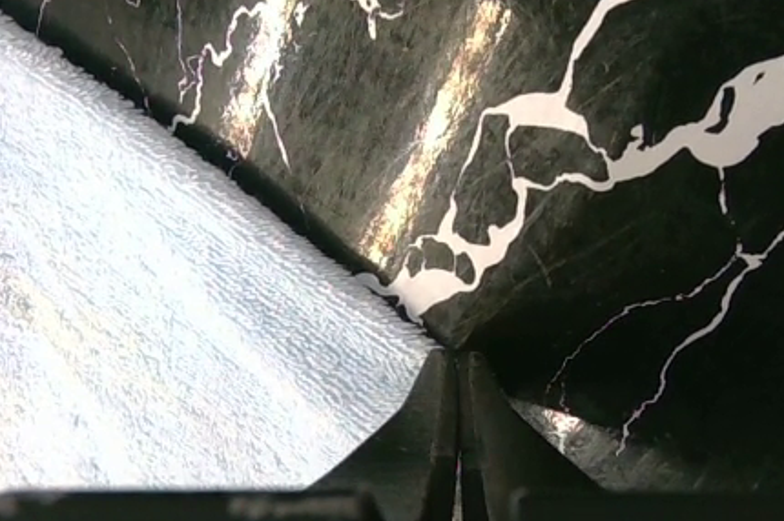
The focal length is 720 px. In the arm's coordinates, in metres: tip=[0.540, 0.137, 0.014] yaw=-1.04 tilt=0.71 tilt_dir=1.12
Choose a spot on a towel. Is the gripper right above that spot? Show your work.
Towel: pixel (101, 317)
Spot straight below the gripper: (464, 359)
Offset right in the picture ≈ -0.108 m
Offset up in the picture ≈ -0.006 m (as if seen from straight overhead; perspective puts the point's pixel above the landing spot)
Picture right, in the arm's axes = (cos(yaw), sin(yaw)) = (cos(-1.04), sin(-1.04)) = (0.506, -0.862)
Picture up, in the arm's axes = (-sin(yaw), cos(yaw)) = (0.862, 0.506)
Move = offset right · picture right + offset up · picture up = -0.108 · (0.506, -0.862) + (-0.006) · (0.862, 0.506) = (-0.060, 0.090) m
New position = tip + move = (0.540, 0.137) + (-0.060, 0.090) = (0.480, 0.227) m
Distance to move = √((-0.060)² + 0.090²) = 0.108 m
Lined up (within 0.02 m)? 0.108 ≥ 0.02, so no
